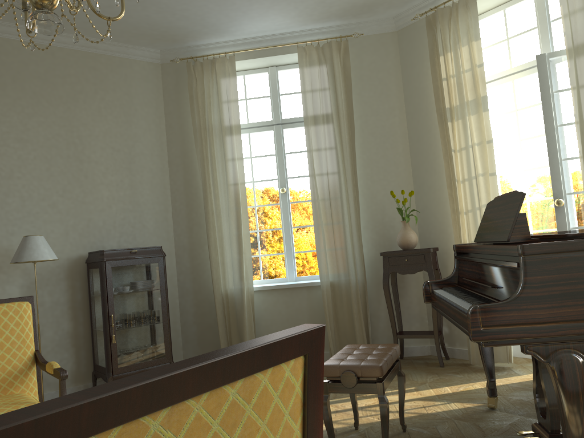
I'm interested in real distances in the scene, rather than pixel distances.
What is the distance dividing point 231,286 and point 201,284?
0.42 metres

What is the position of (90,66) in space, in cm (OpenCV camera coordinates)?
(-212, -160, 532)

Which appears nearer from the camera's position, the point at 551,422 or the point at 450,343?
the point at 551,422

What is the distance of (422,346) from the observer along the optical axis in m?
5.30

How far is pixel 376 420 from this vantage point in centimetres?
349

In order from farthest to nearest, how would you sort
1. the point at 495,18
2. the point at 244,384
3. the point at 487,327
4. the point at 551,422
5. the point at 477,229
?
the point at 495,18 → the point at 477,229 → the point at 551,422 → the point at 487,327 → the point at 244,384

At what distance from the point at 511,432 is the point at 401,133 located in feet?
10.7

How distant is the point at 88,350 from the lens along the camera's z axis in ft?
16.4

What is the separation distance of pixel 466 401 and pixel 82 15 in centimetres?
473

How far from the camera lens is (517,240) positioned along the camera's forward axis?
102 inches

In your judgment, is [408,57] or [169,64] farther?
[169,64]

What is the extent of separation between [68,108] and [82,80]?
35 cm

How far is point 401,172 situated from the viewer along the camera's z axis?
5429 millimetres

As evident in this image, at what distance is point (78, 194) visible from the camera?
201 inches

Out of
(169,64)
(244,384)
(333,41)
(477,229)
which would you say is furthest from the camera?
(169,64)

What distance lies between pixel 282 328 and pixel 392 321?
4.00 ft

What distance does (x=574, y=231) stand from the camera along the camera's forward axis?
300cm

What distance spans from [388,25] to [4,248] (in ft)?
14.6

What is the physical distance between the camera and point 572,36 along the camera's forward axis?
3888 millimetres

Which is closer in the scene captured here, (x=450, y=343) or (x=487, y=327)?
(x=487, y=327)

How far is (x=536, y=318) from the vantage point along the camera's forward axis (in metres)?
2.17

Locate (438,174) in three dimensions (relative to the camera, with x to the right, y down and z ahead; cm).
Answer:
(150, -46, 515)

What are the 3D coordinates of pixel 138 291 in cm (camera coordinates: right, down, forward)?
(-147, 69, 483)
